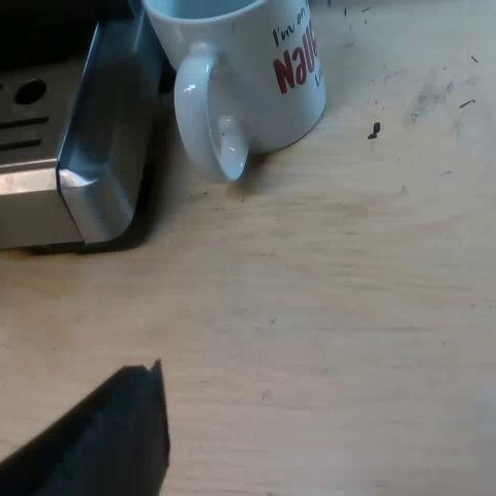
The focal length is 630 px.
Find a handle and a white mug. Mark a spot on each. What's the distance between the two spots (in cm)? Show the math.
Handle: pixel (221, 162), depth ≈ 32.8 cm
White mug: pixel (244, 56), depth ≈ 30.9 cm
Gap in the image plane ≈ 5.1 cm
Depth gap = 32.8 - 30.9 = 1.9 cm
Total distance = √(gap in the image plane² + depth gap²) = √(5.1² + 1.9²) = 5.4 cm
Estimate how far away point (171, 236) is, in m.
0.35
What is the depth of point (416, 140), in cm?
35.8
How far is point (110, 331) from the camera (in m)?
0.33
